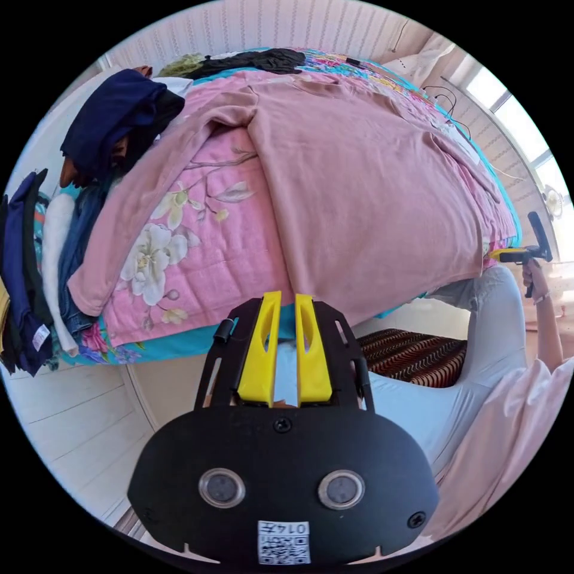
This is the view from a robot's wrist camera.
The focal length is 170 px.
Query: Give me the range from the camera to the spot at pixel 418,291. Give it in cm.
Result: about 24.0 cm
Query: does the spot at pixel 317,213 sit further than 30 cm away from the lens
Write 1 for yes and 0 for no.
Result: 0
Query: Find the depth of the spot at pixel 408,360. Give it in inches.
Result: about 13.6 in
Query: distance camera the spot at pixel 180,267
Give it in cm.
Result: about 19.6 cm
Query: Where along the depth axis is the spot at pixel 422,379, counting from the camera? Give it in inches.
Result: about 10.0 in
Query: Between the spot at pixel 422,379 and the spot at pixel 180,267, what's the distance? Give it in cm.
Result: about 47.0 cm
